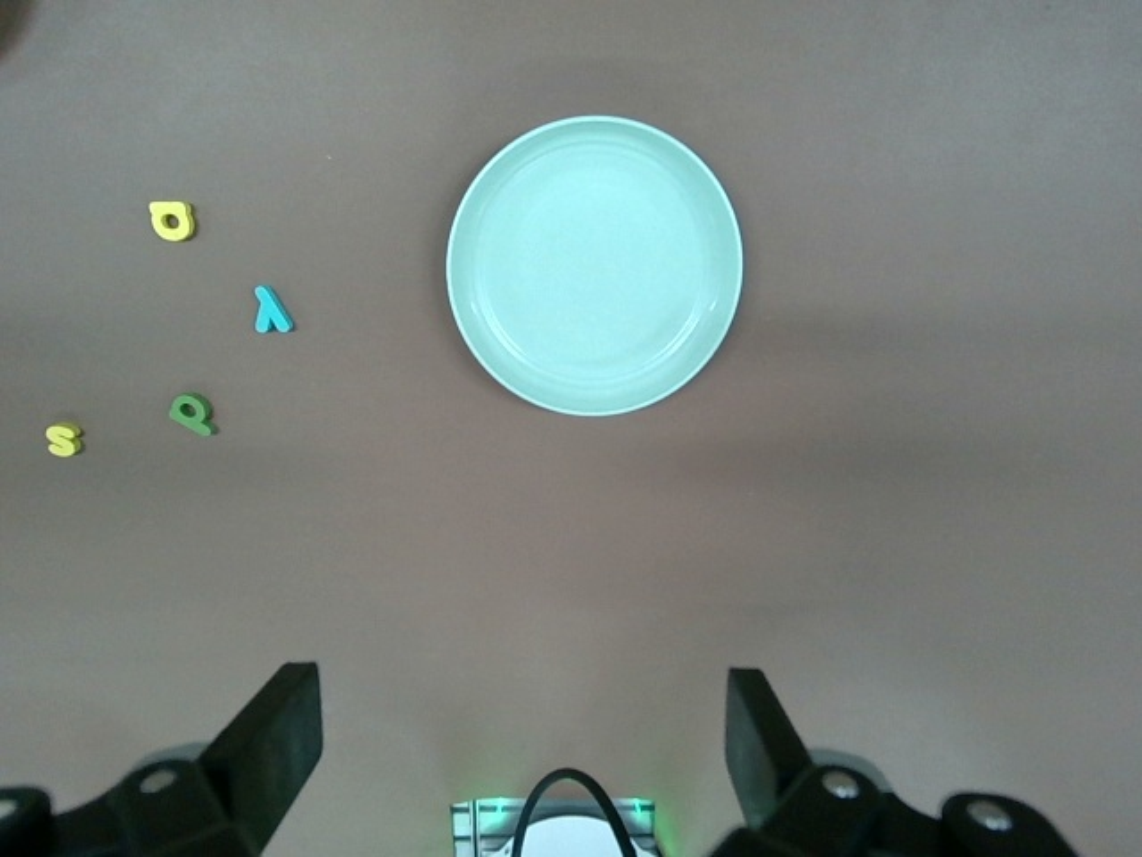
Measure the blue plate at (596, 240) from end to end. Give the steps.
Physical size ≈ 19.8 cm
Edges: (595, 116), (595, 415)
Size in pixels = 415 - 116 = 299 px
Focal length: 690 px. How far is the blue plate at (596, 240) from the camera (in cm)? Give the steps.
Depth = focal length * physical size / size in pixels = 690 * 19.8 / 299 = 45.7 cm
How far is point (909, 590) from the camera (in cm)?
59.0
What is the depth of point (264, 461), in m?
0.530
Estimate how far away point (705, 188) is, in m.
0.447
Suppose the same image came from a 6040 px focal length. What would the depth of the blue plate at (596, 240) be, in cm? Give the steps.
Depth = focal length * physical size / size in pixels = 6040 * 19.8 / 299 = 400.0 cm
